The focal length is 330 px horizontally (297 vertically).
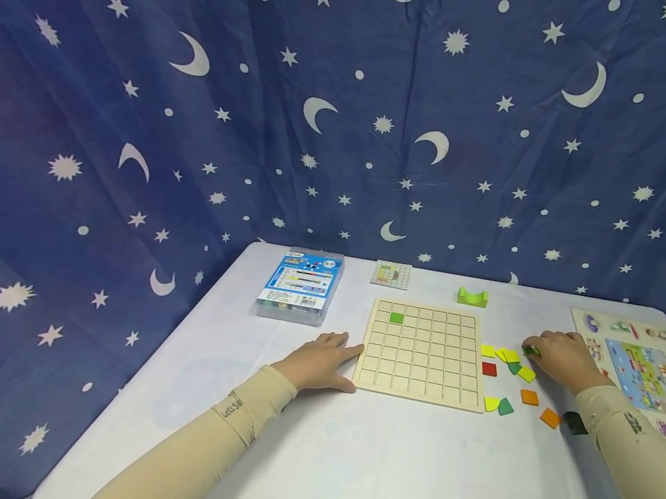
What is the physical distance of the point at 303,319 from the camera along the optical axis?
0.663m

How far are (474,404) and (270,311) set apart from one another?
41.5cm

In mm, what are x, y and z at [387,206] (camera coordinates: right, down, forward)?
(114, -100, 686)

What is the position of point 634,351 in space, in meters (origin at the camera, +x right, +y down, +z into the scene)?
(0.601, 0.227, 0.589)

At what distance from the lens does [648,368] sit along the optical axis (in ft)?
1.834

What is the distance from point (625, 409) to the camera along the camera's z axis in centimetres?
37.7

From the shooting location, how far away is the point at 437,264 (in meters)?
0.781

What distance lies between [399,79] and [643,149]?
16.95 inches

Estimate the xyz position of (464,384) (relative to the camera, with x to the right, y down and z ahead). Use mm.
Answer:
(227, 262, 550)

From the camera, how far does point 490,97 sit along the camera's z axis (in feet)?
1.631

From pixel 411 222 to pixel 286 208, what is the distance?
11.15 inches

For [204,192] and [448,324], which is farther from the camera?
[204,192]

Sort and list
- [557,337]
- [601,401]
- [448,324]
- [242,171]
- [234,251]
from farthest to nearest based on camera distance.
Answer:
[234,251] > [242,171] > [448,324] > [557,337] > [601,401]

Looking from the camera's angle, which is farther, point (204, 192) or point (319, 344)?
point (204, 192)

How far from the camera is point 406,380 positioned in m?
0.562

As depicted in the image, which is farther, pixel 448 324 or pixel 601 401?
pixel 448 324

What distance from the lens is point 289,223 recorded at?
0.800 m

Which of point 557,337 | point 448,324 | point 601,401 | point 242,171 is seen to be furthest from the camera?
point 242,171

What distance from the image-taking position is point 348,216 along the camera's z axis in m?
0.737

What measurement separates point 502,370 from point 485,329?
100 millimetres

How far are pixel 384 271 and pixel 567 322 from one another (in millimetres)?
415

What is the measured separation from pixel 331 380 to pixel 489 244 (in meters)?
0.470

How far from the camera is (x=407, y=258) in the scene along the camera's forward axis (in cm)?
78.8
